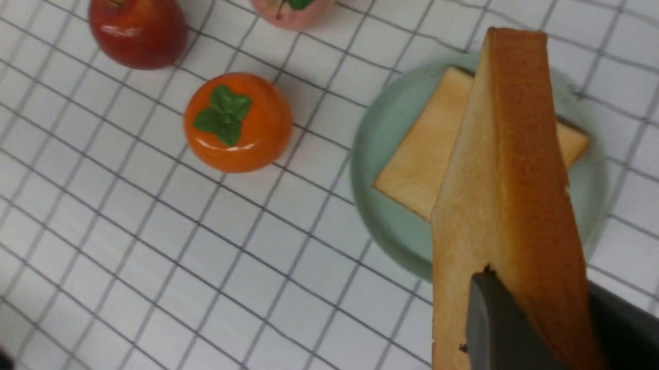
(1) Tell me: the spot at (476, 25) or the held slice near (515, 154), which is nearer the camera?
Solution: the held slice near (515, 154)
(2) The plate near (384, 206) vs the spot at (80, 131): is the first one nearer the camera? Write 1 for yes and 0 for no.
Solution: 1
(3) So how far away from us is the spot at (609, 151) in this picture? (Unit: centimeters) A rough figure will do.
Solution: 36 cm
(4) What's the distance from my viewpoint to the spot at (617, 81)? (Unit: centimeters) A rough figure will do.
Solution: 38 cm
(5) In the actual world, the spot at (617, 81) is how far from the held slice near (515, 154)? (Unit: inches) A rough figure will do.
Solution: 14 in
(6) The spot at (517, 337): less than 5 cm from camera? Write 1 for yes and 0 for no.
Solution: 0
